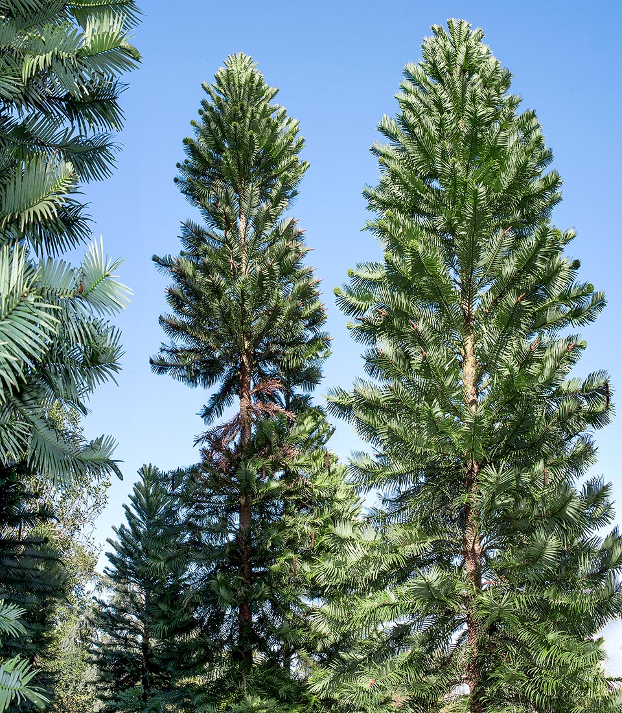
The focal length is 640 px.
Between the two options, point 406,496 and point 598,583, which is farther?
point 406,496

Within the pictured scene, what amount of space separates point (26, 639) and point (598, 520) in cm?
1016

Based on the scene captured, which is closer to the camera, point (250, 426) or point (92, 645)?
point (250, 426)

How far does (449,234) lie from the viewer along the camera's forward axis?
8117 mm

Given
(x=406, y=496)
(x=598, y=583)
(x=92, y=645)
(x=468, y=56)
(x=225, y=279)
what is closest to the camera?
(x=598, y=583)

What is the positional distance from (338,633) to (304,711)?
1.13 metres

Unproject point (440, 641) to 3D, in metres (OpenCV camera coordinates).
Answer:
(1.17, 2.58, 5.81)

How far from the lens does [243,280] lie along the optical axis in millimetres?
10789

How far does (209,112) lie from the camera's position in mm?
12719

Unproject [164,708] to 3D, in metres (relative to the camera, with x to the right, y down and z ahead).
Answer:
(-2.42, 5.84, 10.62)

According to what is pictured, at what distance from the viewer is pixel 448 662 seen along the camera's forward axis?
5738 mm

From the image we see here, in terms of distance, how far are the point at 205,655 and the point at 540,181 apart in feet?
25.5

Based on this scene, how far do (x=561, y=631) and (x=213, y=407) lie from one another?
766 cm

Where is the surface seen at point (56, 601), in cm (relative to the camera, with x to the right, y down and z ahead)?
(-548, 527, 1380)

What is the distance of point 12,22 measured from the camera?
440 centimetres

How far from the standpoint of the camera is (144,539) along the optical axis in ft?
38.0

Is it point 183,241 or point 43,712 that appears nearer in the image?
point 43,712

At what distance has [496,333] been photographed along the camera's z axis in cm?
647

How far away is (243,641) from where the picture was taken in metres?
8.99

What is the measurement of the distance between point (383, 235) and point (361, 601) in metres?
4.45

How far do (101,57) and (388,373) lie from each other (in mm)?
4202

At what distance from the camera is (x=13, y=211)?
3.96 meters

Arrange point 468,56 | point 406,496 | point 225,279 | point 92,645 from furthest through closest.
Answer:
1. point 92,645
2. point 225,279
3. point 468,56
4. point 406,496
